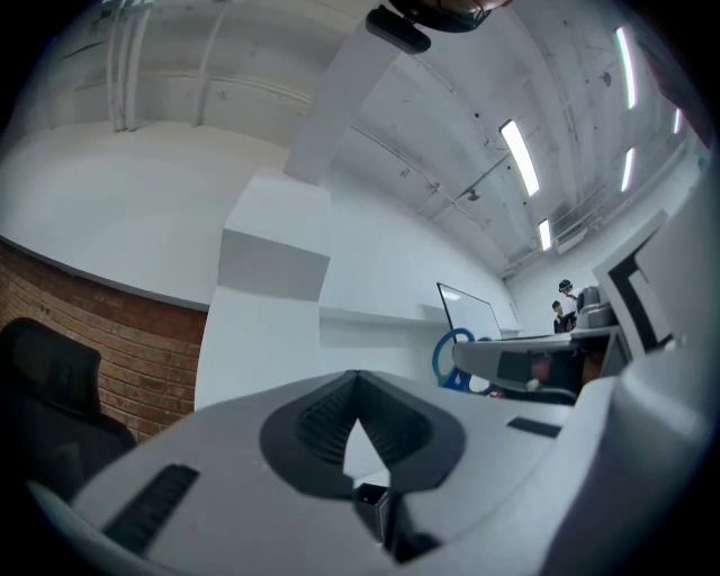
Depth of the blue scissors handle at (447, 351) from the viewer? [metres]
about 1.30 meters
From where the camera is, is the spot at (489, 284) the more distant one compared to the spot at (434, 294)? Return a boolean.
true
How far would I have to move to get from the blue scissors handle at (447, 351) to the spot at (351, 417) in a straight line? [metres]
about 1.49 meters
